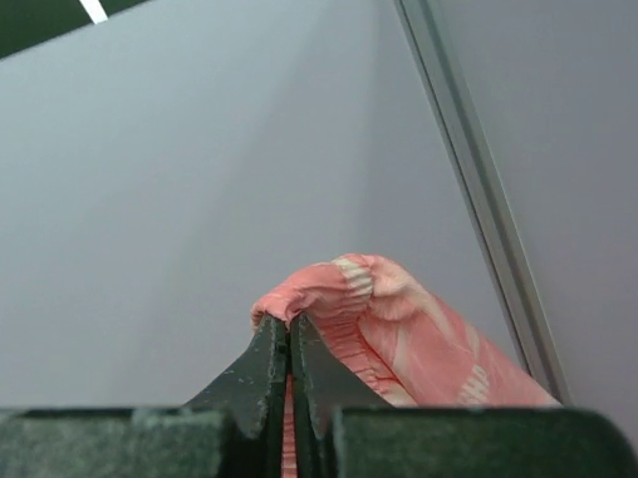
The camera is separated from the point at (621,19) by 406 millimetres.
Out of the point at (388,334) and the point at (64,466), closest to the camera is the point at (64,466).
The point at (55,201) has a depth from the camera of 451 millimetres.
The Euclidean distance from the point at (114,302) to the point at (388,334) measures 371 millimetres.
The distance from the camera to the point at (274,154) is 486 millimetres.
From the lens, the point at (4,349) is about 450 millimetres away.
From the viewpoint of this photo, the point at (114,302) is 465 millimetres away.
